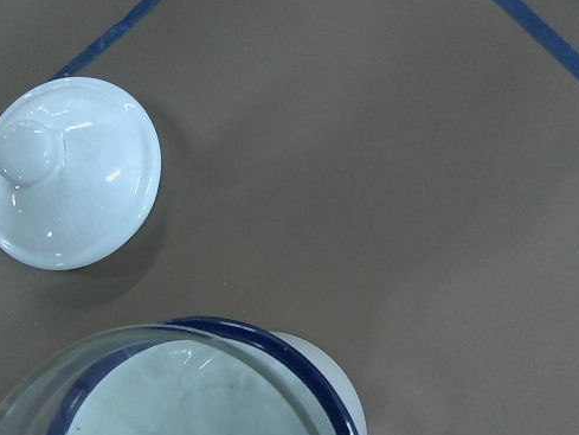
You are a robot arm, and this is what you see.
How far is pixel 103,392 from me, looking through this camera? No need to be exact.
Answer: 20 centimetres.
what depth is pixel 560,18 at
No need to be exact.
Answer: 28 centimetres.
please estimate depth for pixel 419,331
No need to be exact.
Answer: 26 centimetres.
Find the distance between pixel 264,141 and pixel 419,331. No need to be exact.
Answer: 13 centimetres.
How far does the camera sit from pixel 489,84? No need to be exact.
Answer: 28 centimetres.
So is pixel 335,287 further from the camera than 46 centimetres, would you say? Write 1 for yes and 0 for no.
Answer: 0
